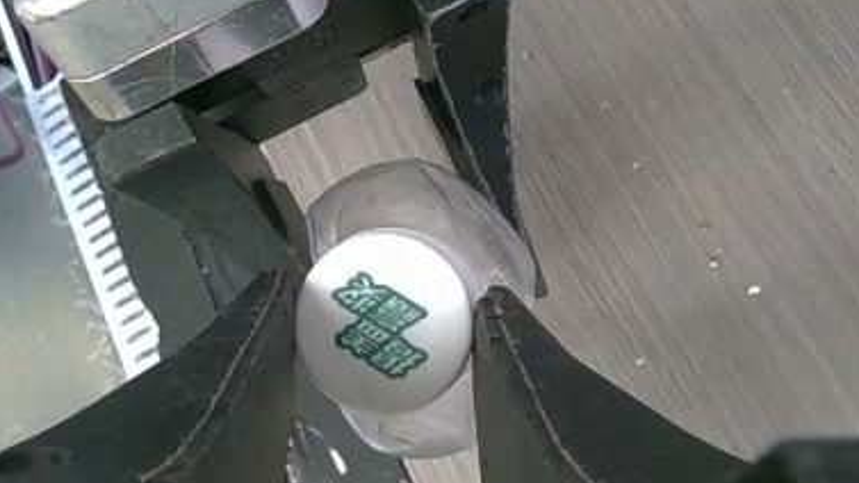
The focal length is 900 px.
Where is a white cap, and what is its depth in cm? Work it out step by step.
Pixel: (383, 315)
Edge pixels: (385, 231), (385, 413)
Span in pixels = 413 - 231 = 182 px
True span ~ 2.9 cm
Depth = focal length * true span / span in pixels = 900 * 2.9 / 182 = 14.3 cm
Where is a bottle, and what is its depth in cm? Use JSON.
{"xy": [408, 247], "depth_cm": 14.3}
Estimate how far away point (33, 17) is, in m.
0.125
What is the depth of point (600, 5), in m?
0.457
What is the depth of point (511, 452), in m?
0.097
